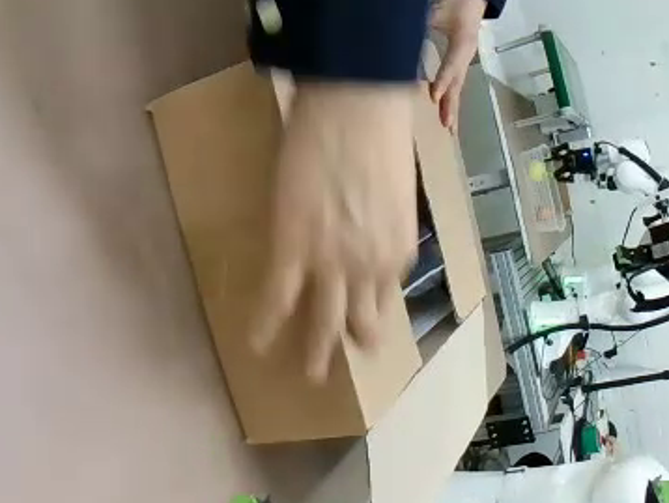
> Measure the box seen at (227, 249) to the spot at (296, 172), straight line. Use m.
I get 0.101 meters.
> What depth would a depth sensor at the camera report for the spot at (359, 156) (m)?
It's 0.367 meters away.
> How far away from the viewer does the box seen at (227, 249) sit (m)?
It's roughly 0.449 meters from the lens.
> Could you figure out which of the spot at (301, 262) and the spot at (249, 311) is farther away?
The spot at (249, 311) is the more distant one.
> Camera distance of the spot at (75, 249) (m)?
Roughly 0.375 meters.
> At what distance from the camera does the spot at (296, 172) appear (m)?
That's 0.371 meters.
